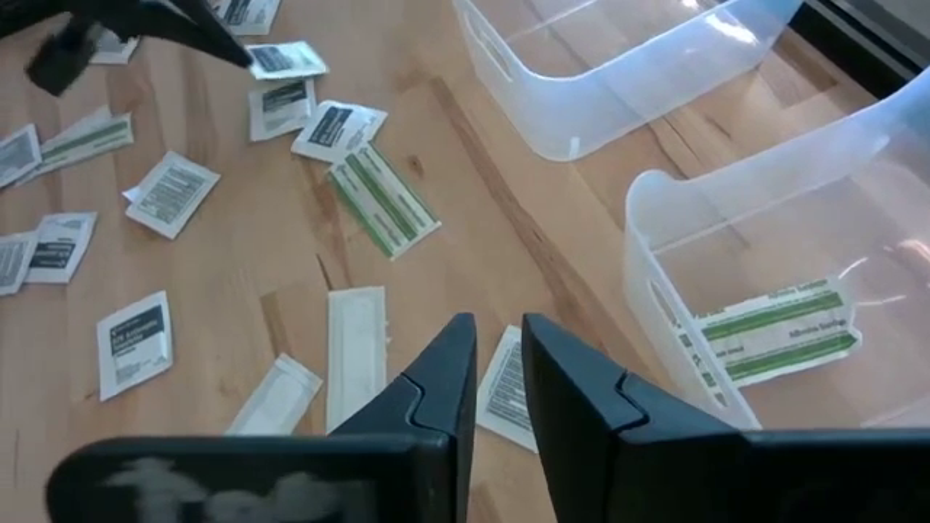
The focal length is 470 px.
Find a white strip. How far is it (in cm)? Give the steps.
Pixel: (356, 304)
Edges: (329, 359), (385, 359)
Size in the image = 385 - 329 = 56 px
Real size ~ 3.4 cm
Depth = focal length * real size / size in the image = 470 * 3.4 / 56 = 28.5 cm
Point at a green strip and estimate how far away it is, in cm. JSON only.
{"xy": [829, 302], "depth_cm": 23.7}
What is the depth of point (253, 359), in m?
0.28
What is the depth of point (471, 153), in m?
0.32
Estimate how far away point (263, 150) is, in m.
0.35
